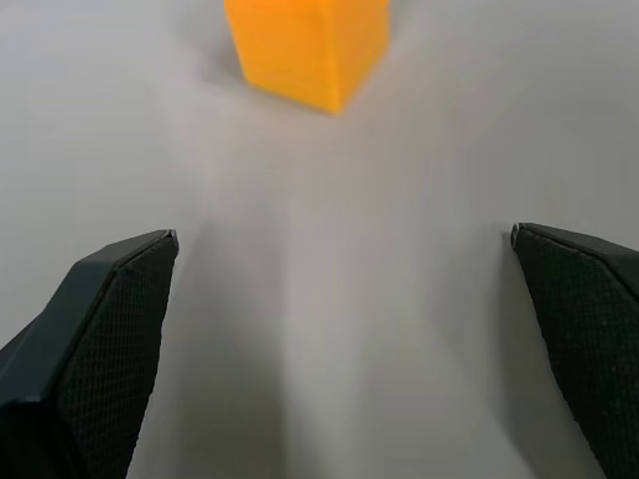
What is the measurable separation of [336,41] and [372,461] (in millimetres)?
87

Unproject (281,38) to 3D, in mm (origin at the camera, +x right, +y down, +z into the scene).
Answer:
(-9, -47, 112)

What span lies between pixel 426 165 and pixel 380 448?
2.50 inches

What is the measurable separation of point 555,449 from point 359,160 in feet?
0.236

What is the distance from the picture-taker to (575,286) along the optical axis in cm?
8.0

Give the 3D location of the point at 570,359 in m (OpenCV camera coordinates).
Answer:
(0.041, 0.019, 0.081)

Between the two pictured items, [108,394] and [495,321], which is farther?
[495,321]

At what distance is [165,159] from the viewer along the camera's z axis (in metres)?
0.126

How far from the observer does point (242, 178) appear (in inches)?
4.73

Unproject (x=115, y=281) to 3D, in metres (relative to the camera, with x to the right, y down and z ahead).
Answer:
(-0.029, 0.006, 0.070)

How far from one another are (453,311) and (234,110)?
3.09 inches

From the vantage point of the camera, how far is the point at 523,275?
0.101 metres

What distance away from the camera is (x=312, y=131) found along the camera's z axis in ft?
0.412

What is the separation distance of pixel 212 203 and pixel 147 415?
4.9cm

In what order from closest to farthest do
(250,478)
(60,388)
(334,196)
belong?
(60,388), (250,478), (334,196)

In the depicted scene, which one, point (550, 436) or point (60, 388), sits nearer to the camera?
point (60, 388)

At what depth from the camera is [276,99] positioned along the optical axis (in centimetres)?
13.2

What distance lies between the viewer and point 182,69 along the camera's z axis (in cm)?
14.3

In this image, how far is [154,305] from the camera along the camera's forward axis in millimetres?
85

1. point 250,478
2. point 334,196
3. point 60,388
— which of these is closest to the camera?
point 60,388

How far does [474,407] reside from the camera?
8.9cm
